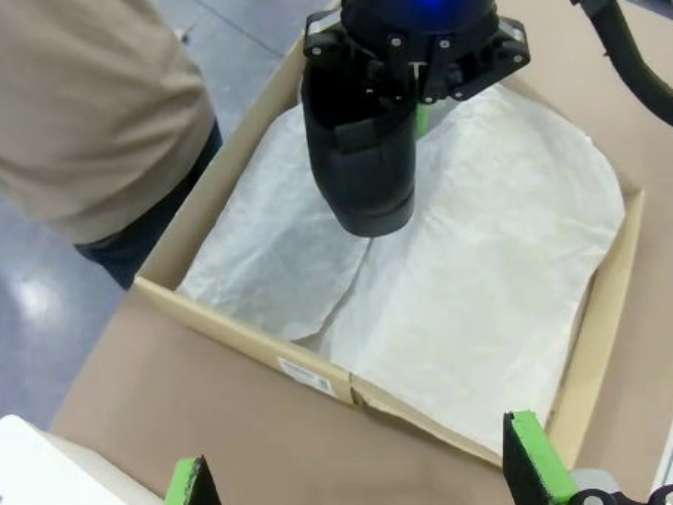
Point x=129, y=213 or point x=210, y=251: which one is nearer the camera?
Point x=210, y=251

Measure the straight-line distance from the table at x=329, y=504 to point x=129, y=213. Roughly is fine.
0.44 m

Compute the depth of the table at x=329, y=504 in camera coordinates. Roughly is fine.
0.46 m

